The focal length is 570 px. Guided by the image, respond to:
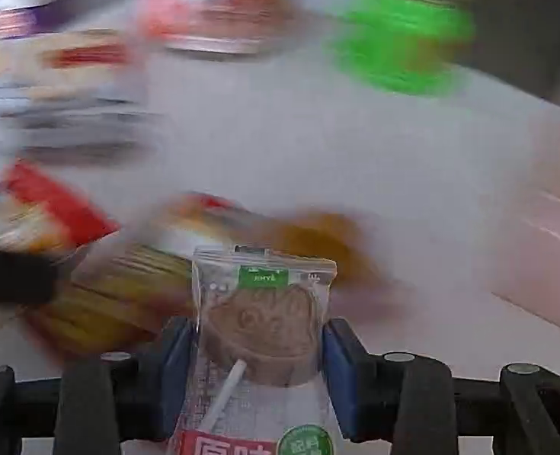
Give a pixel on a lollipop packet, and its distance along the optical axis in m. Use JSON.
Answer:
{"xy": [257, 368], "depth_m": 0.125}

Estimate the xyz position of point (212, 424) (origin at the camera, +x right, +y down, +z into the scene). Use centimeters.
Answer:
(-1.4, 4.3, 11.8)

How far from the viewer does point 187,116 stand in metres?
0.354

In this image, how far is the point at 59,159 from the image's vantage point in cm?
31.5

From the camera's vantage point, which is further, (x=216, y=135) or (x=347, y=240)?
(x=216, y=135)

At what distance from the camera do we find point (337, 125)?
0.364m

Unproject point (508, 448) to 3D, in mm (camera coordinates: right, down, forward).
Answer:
(35, 34, 78)

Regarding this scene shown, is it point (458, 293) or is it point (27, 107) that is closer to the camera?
point (458, 293)

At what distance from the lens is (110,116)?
13.57 inches

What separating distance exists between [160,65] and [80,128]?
9.2 cm

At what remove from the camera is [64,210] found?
187 millimetres

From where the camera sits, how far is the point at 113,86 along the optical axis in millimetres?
349

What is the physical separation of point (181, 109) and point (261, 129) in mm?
55

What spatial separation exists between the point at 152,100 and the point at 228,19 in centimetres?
8.0

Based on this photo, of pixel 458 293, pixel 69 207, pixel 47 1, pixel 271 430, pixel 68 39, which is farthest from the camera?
pixel 47 1

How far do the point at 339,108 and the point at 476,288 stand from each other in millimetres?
160

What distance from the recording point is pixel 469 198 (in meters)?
0.326

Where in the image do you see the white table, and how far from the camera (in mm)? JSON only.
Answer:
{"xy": [437, 185], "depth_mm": 331}

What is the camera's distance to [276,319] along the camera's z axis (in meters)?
0.130
